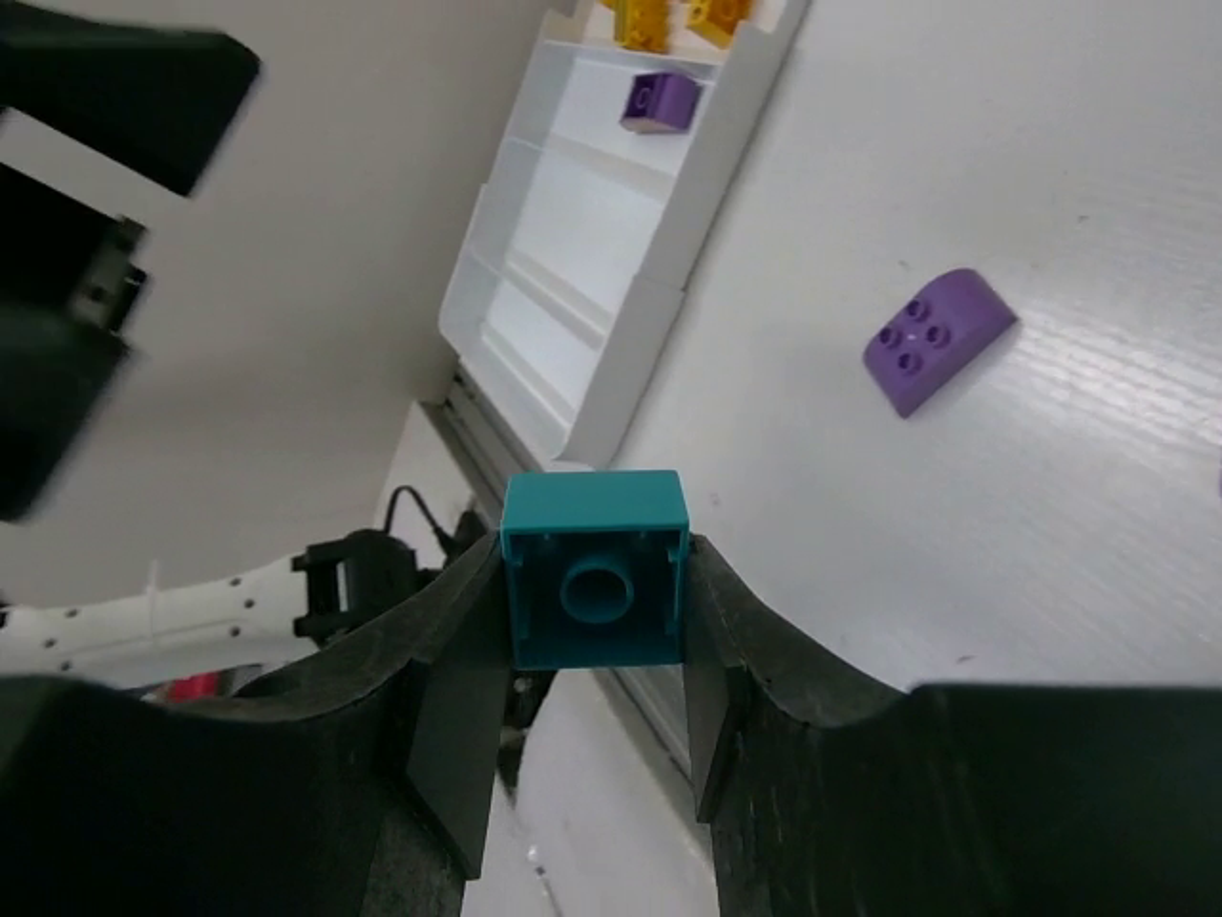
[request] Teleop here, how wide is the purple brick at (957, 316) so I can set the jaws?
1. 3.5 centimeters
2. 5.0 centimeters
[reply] 1.
